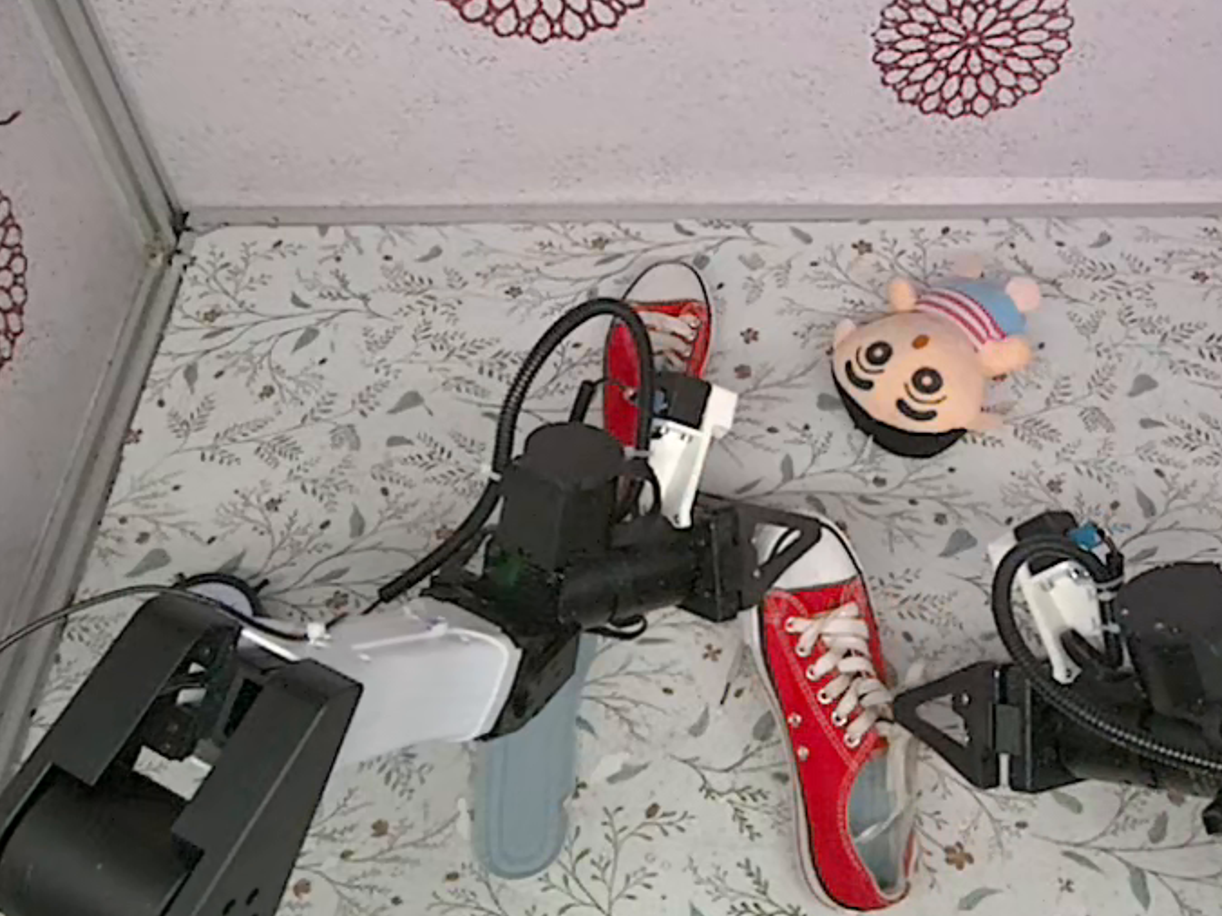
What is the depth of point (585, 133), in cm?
121.5
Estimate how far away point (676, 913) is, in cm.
85.2
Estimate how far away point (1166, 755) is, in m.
0.60
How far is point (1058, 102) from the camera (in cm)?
120.7
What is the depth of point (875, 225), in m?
1.24
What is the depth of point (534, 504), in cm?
71.7
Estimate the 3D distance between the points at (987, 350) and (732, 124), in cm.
32.4
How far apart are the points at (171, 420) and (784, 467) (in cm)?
50.0
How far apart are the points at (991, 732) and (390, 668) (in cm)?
32.3
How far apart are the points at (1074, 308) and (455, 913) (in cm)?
69.1
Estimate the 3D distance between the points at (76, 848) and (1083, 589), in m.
0.50
